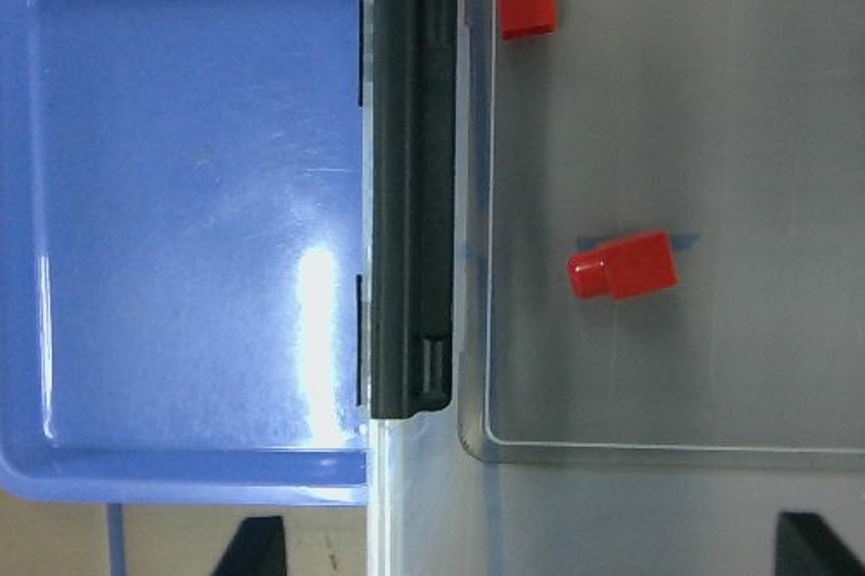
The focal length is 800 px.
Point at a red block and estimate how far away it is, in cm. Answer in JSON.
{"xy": [629, 266], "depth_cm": 44.3}
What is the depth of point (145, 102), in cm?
48.4
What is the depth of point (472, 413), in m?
0.489
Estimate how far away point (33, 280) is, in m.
0.492
